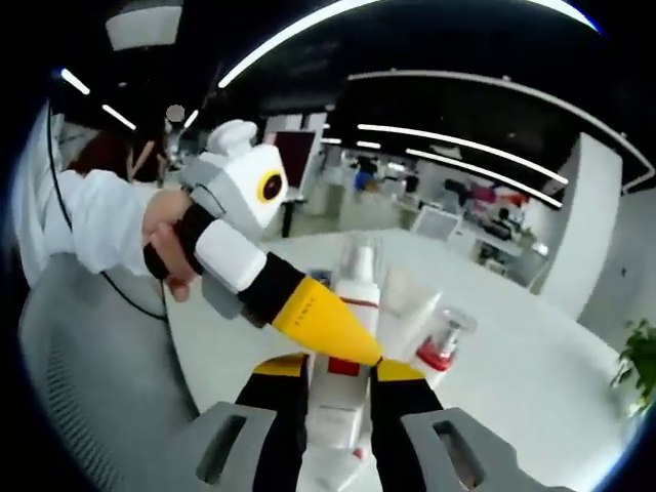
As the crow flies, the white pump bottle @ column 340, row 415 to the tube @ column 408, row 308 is 13.2 centimeters.
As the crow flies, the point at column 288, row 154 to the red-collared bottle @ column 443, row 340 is 79.3 centimeters.
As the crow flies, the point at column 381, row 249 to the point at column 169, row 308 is 71.4 centimeters.
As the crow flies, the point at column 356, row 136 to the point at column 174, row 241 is 525.6 centimeters.
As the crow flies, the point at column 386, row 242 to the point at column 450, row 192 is 407.9 centimeters.
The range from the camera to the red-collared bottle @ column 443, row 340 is 17.2 centimeters.
